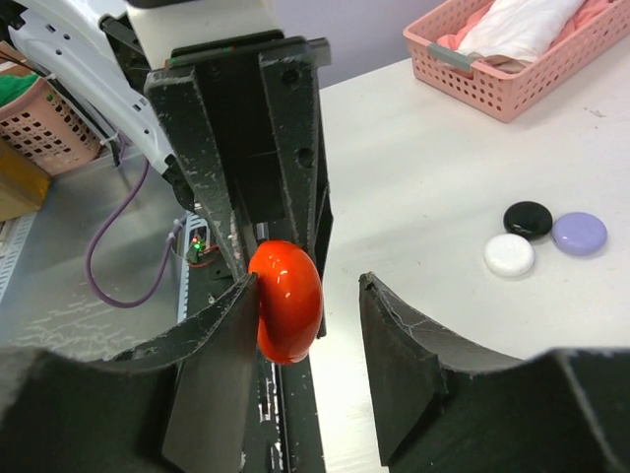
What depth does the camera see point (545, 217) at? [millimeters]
416 mm
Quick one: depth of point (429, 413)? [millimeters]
61 mm
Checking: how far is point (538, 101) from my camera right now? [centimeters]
53.5 cm
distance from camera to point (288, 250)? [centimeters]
14.5 cm
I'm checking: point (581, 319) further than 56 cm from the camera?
No
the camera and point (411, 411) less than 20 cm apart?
Yes
